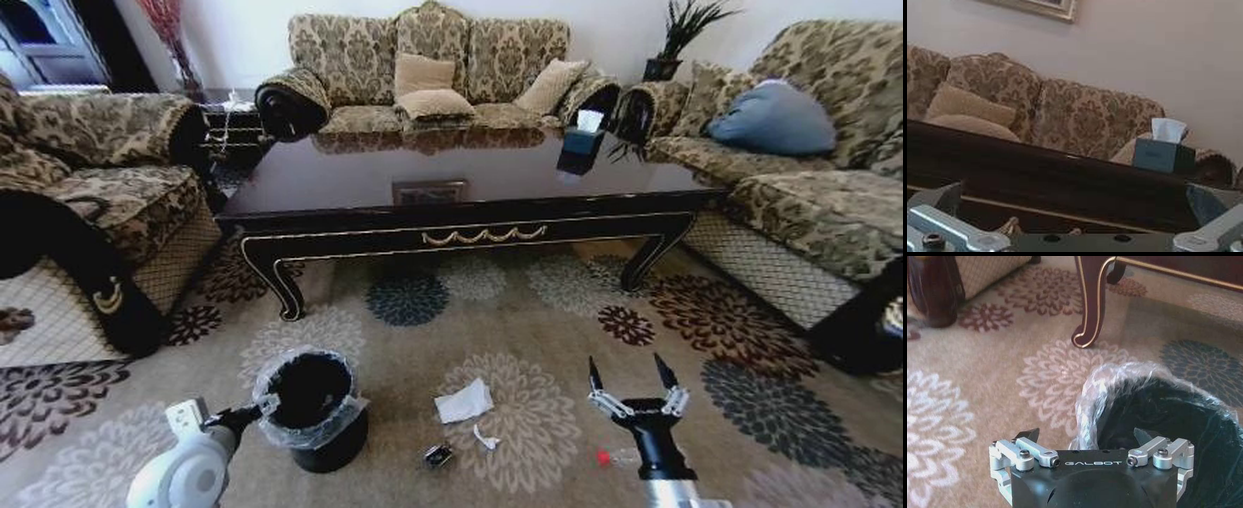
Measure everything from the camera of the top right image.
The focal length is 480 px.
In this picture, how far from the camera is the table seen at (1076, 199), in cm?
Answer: 81.5 cm, roughly.
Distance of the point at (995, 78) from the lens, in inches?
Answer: That's 102.3 in.
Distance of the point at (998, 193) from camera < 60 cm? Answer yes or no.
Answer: No
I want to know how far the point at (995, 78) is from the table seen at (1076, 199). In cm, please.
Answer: roughly 187.7 cm
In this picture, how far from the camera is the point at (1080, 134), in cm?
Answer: The depth is 260.4 cm.
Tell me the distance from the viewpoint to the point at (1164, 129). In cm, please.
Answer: Around 127.4 cm.
